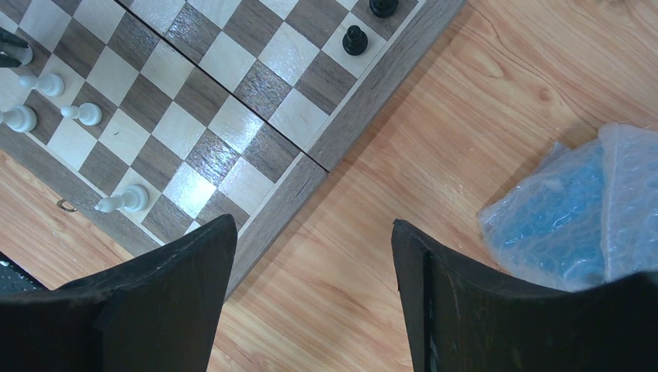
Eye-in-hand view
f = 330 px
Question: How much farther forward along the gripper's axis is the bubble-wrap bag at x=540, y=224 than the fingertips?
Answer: 2.5 cm

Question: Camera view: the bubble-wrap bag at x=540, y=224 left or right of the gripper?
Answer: right

